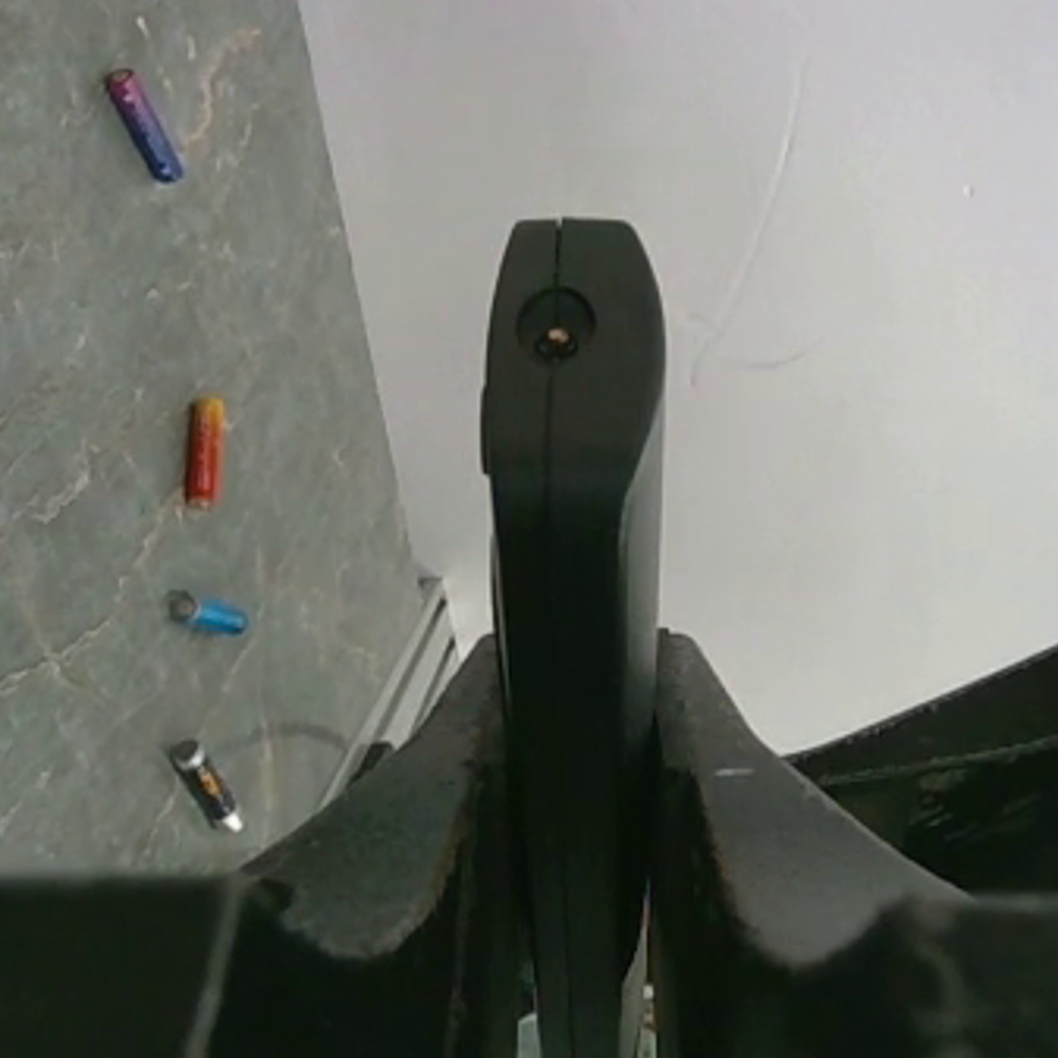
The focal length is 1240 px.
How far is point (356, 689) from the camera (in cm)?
61.4
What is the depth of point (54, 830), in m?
0.33
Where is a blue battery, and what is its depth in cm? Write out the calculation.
Pixel: (142, 124)
Edge pixels: (117, 70), (171, 180)
Size in pixels = √((171 − 117)² + (180 − 70)²) = 123 px
Actual size ≈ 4.2 cm
Depth = focal length × actual size ÷ size in pixels = 1240 × 4.2 ÷ 123 = 42.3 cm
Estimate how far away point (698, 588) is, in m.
0.81
